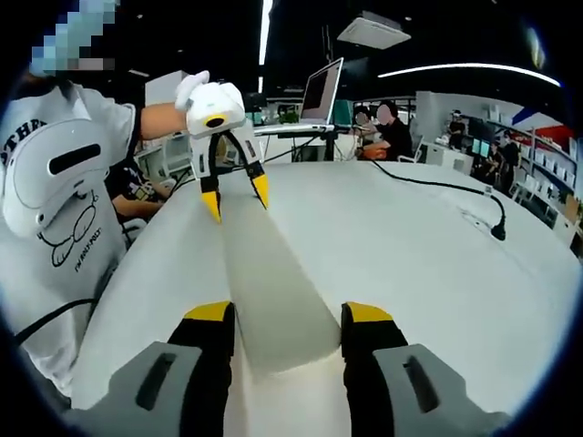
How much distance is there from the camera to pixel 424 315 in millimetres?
116

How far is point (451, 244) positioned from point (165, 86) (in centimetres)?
534.0

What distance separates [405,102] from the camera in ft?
13.733

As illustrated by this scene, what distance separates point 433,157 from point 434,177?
2880 mm

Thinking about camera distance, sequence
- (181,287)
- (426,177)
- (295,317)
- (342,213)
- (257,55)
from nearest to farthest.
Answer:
1. (295,317)
2. (181,287)
3. (342,213)
4. (426,177)
5. (257,55)

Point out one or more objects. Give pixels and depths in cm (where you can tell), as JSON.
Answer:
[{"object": "white printed shirt", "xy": [86, 248]}, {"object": "laptop", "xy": [323, 86], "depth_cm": 56.5}, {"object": "plug", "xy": [496, 232]}, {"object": "case", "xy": [269, 273], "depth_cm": 14.3}]

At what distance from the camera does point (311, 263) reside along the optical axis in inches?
7.44

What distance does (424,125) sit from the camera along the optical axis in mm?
3845

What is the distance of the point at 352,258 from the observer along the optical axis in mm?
193

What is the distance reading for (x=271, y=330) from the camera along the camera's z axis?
98 millimetres

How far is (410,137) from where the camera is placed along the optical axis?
6.147 feet

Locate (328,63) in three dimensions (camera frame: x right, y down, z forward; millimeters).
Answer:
(161, -631, 584)

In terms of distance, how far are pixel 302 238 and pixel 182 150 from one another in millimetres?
3062

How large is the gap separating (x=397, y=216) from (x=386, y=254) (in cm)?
11.0

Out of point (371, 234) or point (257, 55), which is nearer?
point (371, 234)

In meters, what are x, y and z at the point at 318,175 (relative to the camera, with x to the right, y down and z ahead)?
(0.074, -0.108, 0.472)

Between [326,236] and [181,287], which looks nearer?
[181,287]

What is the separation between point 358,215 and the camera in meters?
0.277
